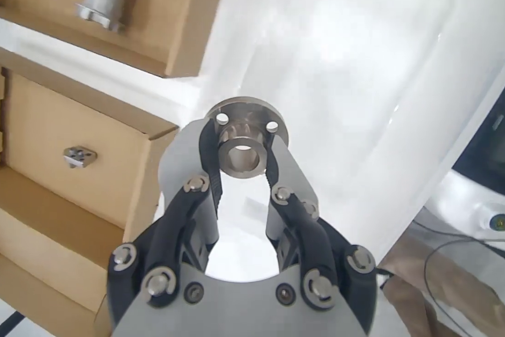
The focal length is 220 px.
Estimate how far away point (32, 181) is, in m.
0.351
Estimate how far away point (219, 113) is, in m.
0.137
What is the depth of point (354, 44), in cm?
22.2
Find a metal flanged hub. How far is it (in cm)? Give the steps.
Position in the image: (245, 120)
Endpoints: (239, 96), (260, 173)
Span in the image = sqrt((260 - 239)^2 + (173 - 96)^2) = 80 px
Physical span: about 5.0 cm
Depth = focal length * physical span / span in the image = 220 * 5.0 / 80 = 13.8 cm
